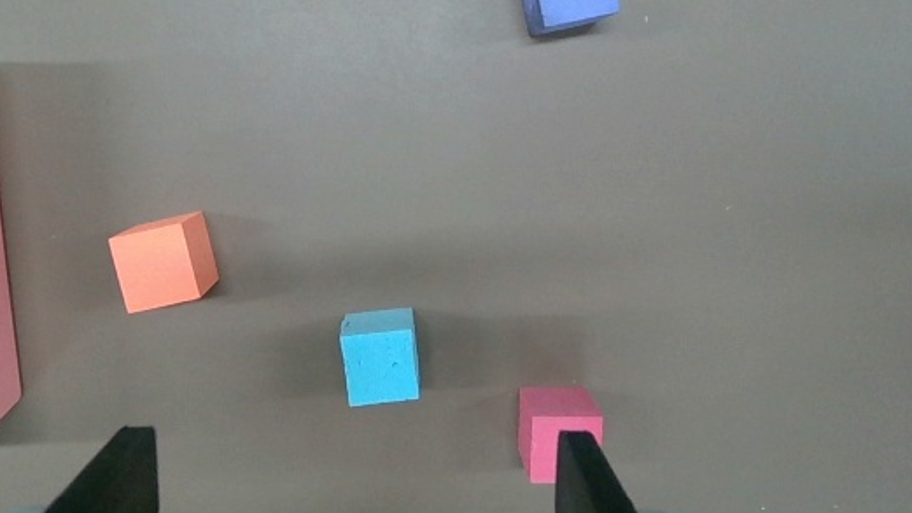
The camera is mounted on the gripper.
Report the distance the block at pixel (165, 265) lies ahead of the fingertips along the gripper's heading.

about 364 millimetres

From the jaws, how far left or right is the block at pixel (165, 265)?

176 millimetres left

